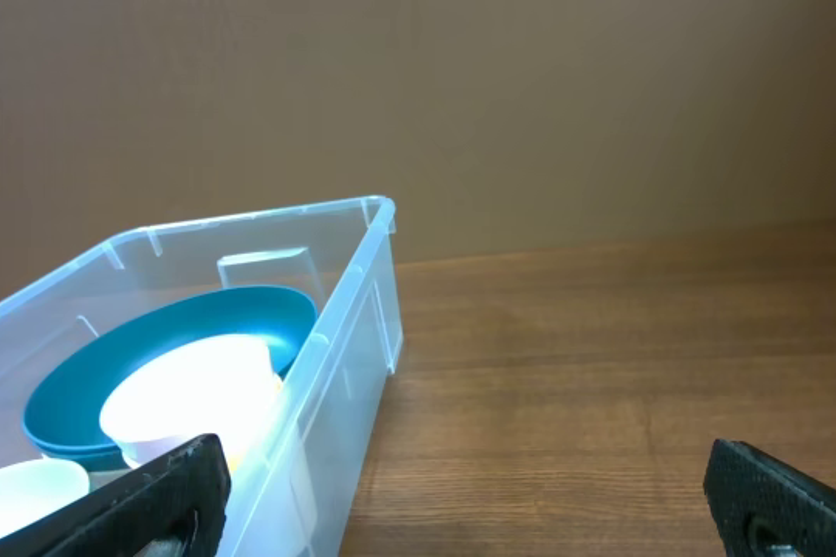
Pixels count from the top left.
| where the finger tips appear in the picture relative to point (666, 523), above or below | Above. |
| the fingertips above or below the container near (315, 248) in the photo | Below. |
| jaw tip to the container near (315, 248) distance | 0.413 meters. |
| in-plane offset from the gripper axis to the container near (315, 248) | 0.158 meters to the left; 0.101 meters down. |
